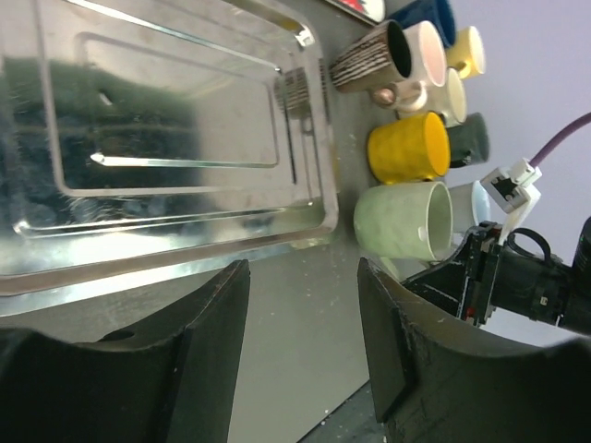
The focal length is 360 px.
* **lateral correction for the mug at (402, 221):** Right.
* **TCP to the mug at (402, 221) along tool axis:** 16.1 centimetres.
